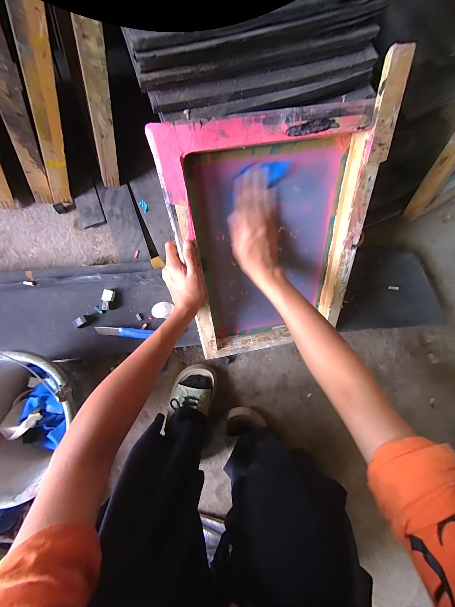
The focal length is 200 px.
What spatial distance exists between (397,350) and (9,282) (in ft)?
3.344

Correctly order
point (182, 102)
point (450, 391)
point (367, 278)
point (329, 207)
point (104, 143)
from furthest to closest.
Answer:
point (450, 391) → point (367, 278) → point (104, 143) → point (329, 207) → point (182, 102)

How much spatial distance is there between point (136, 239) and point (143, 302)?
0.184 m

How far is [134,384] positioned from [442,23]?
84.6cm

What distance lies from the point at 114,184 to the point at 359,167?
0.569 meters

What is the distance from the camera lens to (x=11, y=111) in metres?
0.345

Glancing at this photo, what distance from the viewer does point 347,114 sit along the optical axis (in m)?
0.250

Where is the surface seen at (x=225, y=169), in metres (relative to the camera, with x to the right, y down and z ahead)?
(-0.003, -0.193, 0.288)

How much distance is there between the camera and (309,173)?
0.312 m

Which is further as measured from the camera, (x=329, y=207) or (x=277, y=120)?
(x=329, y=207)

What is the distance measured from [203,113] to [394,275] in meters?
0.552

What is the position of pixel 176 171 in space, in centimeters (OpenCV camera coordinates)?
(-6.4, -16.5, 25.0)

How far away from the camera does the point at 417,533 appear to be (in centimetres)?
15.2

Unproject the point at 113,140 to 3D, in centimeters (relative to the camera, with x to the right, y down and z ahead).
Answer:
(-24.7, -35.2, 43.3)

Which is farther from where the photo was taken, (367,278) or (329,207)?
(367,278)

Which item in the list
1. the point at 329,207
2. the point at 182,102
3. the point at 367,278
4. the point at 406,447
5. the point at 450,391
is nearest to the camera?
the point at 406,447

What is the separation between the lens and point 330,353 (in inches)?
10.83

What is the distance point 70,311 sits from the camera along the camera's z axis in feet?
1.519

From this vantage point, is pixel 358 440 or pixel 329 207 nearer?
pixel 358 440

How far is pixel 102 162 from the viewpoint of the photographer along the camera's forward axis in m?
0.476

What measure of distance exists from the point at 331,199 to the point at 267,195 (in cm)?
11.7

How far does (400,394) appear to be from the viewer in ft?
1.886

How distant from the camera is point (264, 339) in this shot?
0.454 m
